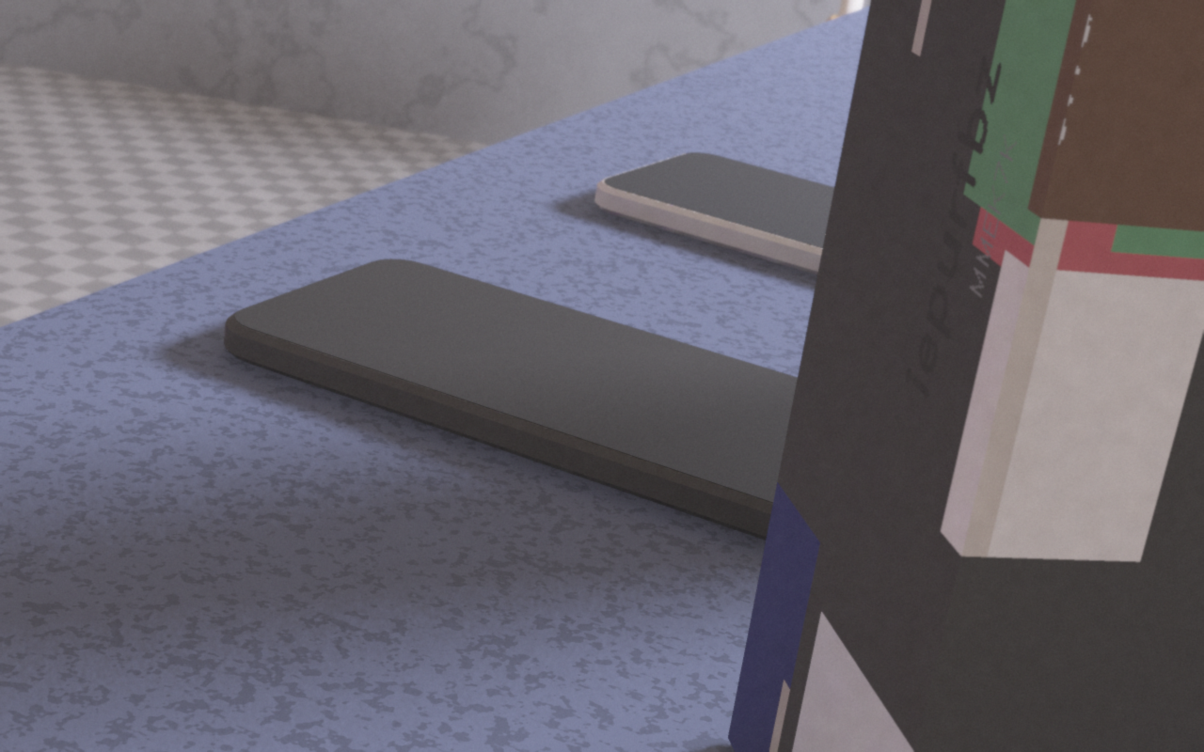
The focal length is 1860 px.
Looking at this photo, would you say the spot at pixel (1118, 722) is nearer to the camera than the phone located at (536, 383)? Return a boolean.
True

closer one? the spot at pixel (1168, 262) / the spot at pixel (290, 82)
The spot at pixel (1168, 262).

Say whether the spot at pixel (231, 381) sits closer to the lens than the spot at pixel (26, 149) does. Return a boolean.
True

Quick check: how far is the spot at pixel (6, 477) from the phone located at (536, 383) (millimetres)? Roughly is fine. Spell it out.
One hundred sixteen millimetres.

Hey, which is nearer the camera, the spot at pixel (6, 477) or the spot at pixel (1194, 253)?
The spot at pixel (1194, 253).

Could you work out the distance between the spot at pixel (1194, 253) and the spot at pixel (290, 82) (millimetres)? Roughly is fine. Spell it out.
Three thousand three hundred eighteen millimetres.

